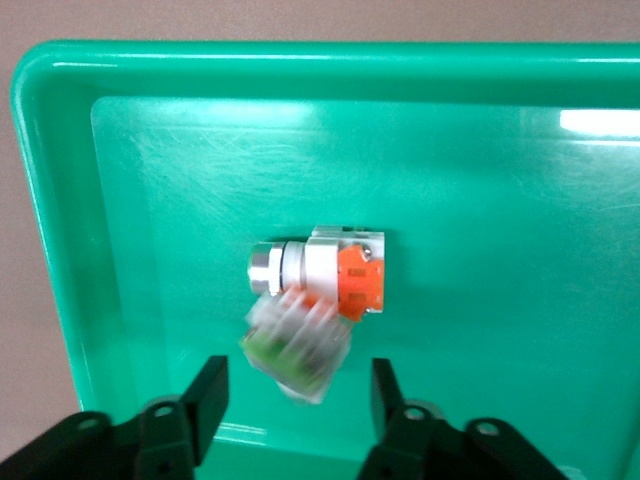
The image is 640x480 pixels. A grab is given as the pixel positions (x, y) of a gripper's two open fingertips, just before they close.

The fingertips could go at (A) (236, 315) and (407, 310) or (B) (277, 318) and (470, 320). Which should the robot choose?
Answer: A

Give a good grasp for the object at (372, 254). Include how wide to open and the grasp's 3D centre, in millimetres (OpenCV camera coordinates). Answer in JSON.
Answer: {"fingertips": [[223, 281], [396, 334]], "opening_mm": 86, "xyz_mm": [-6, 30, 184]}

